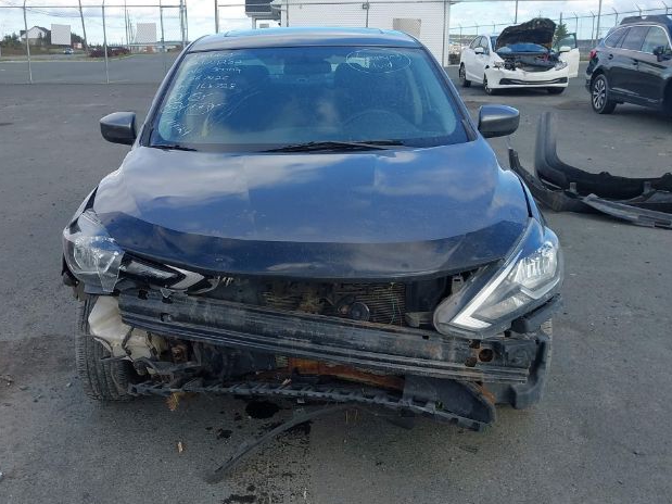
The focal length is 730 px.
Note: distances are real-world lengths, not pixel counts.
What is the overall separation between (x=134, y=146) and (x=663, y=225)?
5086mm

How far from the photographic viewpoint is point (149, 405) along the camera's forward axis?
3566mm

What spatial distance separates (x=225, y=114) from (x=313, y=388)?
1.82 metres

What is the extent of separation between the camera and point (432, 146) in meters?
3.76

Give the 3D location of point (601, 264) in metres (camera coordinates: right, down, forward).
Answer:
(2.08, 0.10, 5.84)

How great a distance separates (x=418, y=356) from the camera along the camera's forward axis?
8.93ft

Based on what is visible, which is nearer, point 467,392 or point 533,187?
point 467,392

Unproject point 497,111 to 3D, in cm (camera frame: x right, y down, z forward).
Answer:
(98, -86, 448)

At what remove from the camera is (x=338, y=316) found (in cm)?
280

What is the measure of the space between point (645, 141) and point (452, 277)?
10313 mm

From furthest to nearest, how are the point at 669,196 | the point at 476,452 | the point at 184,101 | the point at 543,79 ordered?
the point at 543,79
the point at 669,196
the point at 184,101
the point at 476,452

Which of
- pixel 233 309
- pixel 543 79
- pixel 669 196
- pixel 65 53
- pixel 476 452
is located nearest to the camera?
pixel 233 309

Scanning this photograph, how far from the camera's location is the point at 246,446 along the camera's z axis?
300cm

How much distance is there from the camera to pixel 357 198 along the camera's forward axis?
3.02 meters

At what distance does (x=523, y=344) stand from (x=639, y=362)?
1.66 meters

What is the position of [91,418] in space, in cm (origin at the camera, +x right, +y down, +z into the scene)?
(-117, 79, 345)

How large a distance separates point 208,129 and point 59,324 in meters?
1.64

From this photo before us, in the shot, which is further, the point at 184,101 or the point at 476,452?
the point at 184,101

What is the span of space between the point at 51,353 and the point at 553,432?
8.94ft

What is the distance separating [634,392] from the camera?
3.79m

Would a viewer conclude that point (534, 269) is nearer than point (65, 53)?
Yes

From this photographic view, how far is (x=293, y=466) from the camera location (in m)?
3.12

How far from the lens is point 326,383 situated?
2892 millimetres
